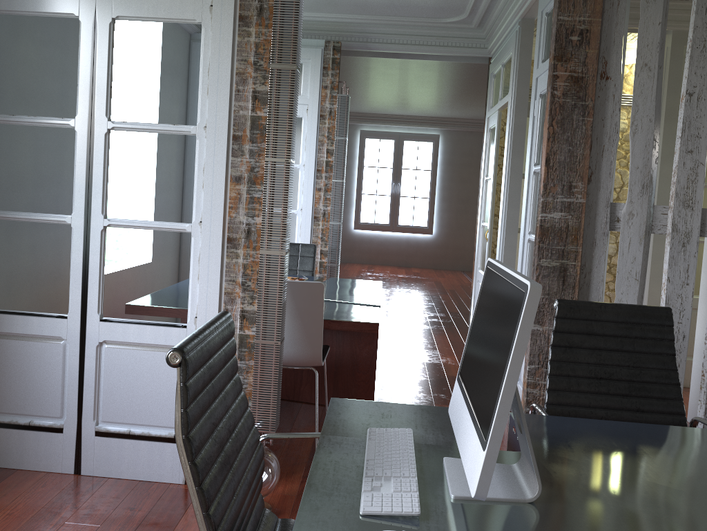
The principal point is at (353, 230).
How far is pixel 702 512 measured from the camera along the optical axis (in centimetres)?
129

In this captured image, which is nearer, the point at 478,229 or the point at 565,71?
the point at 565,71

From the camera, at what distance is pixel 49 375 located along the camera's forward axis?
280 centimetres

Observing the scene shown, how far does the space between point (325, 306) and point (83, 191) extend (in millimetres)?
1613

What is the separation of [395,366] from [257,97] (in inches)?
116

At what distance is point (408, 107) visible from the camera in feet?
36.1

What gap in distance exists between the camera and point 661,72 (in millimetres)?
2501

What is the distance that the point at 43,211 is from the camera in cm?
276

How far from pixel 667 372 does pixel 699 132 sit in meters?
1.00

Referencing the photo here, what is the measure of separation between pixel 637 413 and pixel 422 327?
443 cm

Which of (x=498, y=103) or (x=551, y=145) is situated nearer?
(x=551, y=145)

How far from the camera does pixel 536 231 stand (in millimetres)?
2558

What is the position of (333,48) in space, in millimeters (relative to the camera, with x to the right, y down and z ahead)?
(-183, -1699, 5698)

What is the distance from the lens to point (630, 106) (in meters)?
5.88

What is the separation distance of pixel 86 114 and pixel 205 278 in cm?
90

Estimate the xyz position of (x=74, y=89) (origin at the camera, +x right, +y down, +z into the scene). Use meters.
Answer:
(-1.24, -0.63, 2.72)

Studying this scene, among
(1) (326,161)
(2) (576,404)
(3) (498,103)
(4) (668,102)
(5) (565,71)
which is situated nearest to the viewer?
(2) (576,404)

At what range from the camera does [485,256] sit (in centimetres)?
561

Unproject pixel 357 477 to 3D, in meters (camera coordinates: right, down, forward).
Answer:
(0.01, 0.54, 1.35)

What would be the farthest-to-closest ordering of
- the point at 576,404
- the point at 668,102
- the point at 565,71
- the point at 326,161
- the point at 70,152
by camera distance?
1. the point at 326,161
2. the point at 668,102
3. the point at 70,152
4. the point at 565,71
5. the point at 576,404

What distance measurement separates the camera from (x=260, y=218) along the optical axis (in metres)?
2.66

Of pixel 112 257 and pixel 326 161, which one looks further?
pixel 326 161

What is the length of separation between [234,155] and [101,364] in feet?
3.72
